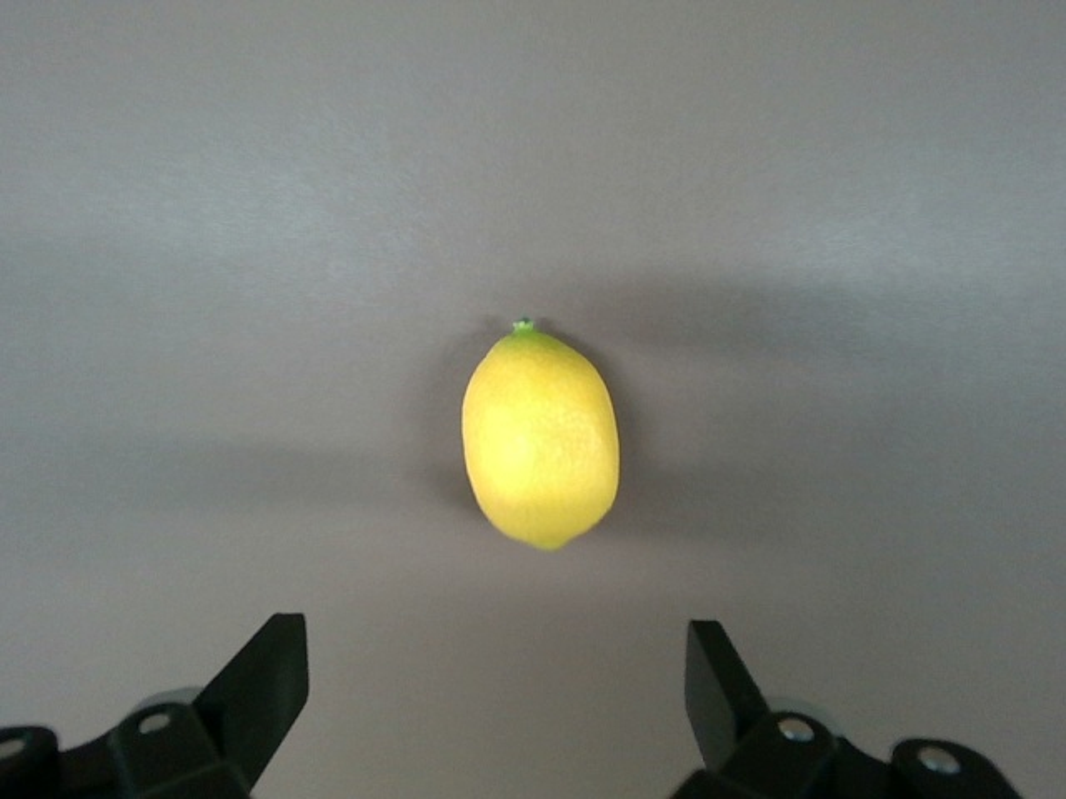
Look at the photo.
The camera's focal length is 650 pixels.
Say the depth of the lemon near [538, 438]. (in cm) About 24.2 centimetres from the camera.
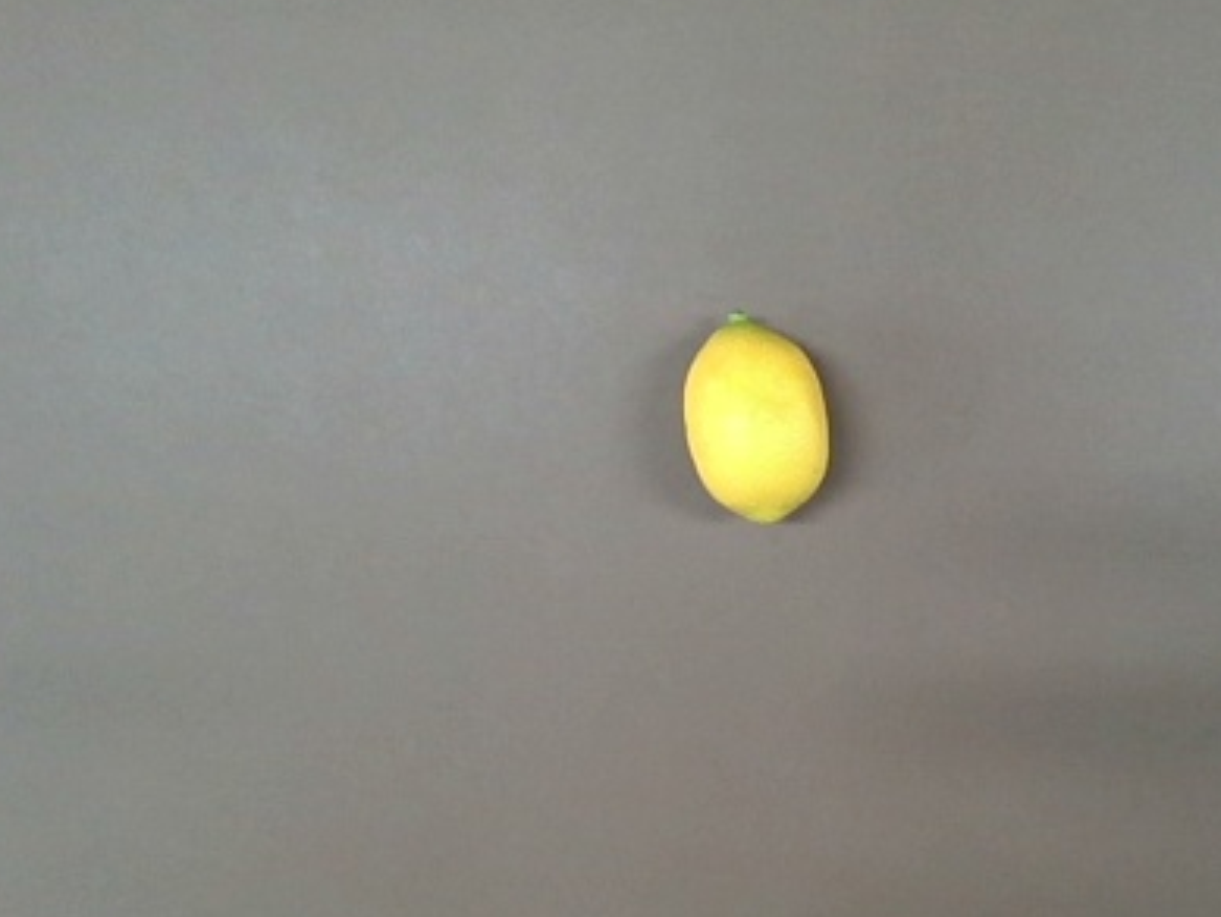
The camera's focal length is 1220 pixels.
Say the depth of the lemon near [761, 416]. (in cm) About 52.3 centimetres from the camera.
